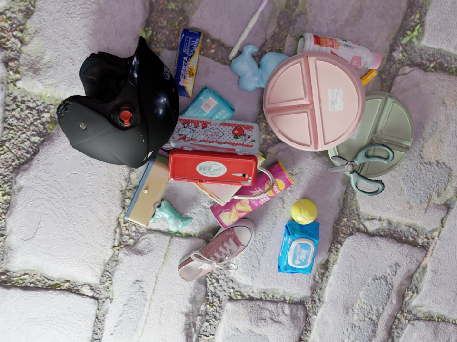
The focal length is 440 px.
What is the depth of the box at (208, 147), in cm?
98.6
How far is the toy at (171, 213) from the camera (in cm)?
110.7
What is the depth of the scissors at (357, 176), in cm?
110.5
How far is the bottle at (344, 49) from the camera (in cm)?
101.1
